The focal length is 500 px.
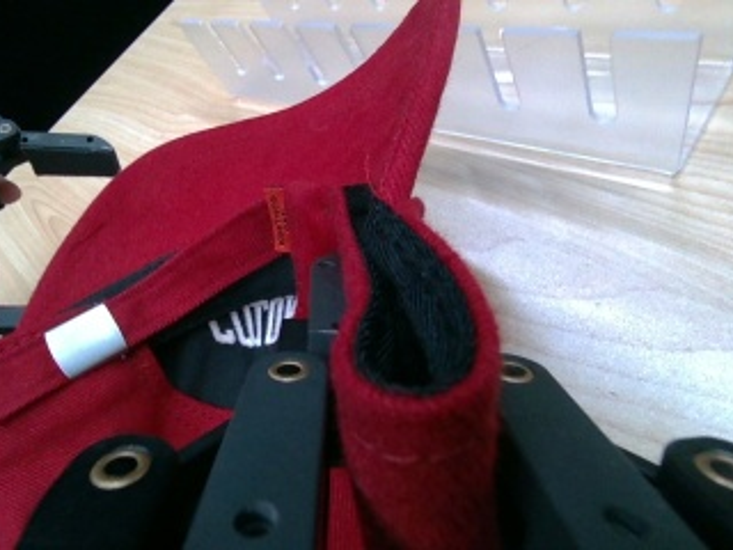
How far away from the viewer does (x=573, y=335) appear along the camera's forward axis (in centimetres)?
19.2

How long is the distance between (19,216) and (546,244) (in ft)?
1.416

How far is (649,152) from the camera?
0.205m

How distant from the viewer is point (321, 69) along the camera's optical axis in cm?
28.0

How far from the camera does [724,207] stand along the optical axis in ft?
0.648

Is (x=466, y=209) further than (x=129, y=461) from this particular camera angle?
Yes

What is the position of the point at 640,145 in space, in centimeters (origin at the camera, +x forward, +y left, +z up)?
(20.5, -10.8, 5.1)

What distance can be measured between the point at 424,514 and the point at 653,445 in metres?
0.137

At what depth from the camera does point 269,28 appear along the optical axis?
10.65 inches

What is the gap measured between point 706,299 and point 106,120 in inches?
18.33

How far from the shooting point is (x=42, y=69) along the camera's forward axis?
0.626m

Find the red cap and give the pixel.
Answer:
[191,230]

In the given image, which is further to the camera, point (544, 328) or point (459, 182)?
point (459, 182)

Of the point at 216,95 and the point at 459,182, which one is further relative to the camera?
the point at 216,95

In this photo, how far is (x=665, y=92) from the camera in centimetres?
17.6

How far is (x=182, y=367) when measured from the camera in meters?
0.182

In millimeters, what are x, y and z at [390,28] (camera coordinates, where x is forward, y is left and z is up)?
(224, -10, 111)

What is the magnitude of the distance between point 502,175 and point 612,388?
11.0 centimetres
